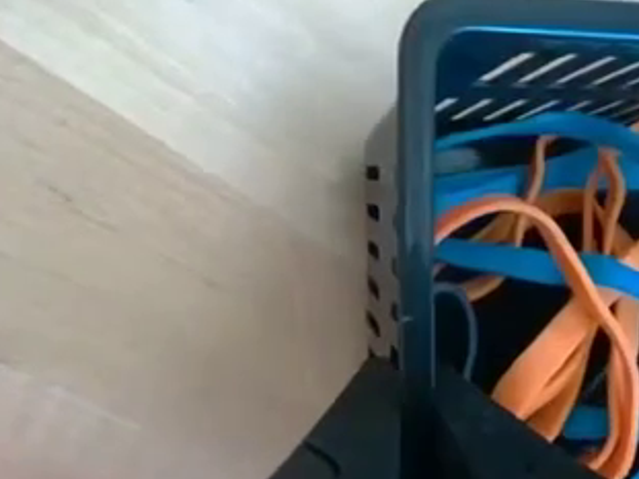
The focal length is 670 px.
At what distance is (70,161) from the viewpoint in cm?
12.0

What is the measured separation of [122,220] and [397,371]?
0.059m

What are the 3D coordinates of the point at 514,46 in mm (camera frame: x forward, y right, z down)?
(93, 27, -27)

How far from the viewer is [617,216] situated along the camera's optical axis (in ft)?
0.431

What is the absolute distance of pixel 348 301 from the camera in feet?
0.448

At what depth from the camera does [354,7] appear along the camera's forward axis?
0.431 ft

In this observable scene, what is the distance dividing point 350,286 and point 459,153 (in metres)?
0.034

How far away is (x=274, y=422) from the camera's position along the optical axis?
0.442ft

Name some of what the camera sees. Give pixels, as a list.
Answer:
- small dark mesh bin [596, 33]

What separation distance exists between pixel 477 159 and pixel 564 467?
77 mm

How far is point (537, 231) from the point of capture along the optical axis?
130 mm

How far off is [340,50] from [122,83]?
41mm

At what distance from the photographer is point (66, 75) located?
11.9 cm

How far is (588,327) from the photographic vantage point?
0.121m

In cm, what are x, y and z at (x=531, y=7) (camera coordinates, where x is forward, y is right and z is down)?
(8.8, 2.8, -3.0)
